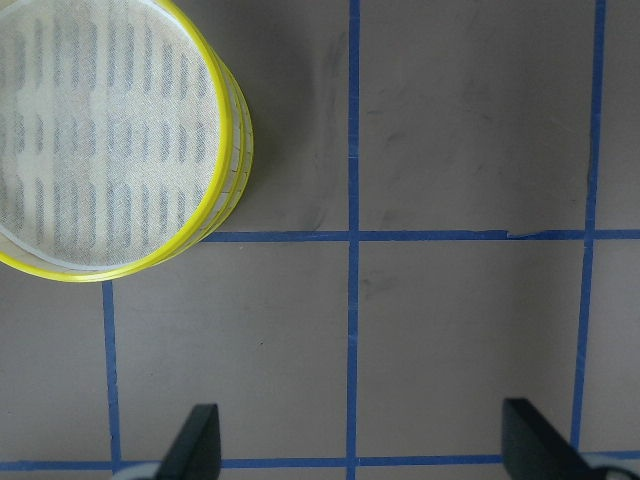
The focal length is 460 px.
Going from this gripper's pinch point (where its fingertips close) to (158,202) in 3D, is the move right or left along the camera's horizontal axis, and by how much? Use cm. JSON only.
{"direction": "left", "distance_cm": 14.2}

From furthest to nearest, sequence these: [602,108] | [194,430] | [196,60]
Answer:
[602,108]
[196,60]
[194,430]

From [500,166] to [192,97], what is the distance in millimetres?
293

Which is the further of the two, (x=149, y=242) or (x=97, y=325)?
(x=97, y=325)

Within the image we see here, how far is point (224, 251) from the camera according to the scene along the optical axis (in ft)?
1.499

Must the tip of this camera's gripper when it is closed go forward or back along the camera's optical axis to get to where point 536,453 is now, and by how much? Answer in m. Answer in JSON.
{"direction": "back", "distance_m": 0.038}

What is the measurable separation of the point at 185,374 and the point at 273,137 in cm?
25.5

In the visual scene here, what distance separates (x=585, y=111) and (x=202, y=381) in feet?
1.528

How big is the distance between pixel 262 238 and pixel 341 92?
0.160 metres

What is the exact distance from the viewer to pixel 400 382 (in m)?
0.476

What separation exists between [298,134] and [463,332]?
259 millimetres

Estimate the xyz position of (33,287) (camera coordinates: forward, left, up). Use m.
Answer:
(0.456, 0.290, -0.050)

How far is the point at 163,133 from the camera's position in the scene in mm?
356

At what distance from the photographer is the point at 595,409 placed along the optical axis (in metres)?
0.485

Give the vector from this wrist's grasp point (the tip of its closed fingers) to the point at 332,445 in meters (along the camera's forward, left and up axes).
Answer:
(0.323, 0.004, -0.158)

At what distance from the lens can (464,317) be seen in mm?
470

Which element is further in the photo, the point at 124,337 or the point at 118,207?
the point at 124,337

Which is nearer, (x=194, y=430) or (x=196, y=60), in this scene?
(x=194, y=430)

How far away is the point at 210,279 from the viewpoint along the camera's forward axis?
46.0 centimetres

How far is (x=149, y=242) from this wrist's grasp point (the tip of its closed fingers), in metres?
0.259

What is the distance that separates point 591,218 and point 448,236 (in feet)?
0.475

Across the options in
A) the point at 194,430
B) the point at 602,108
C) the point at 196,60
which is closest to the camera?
the point at 194,430

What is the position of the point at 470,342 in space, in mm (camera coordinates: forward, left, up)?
(473, -148, -108)

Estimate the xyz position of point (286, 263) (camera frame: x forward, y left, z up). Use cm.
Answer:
(46.0, 3.9, -2.6)

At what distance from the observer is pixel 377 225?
0.457 metres

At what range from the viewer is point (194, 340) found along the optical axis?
0.466 m

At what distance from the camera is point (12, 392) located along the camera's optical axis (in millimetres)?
468
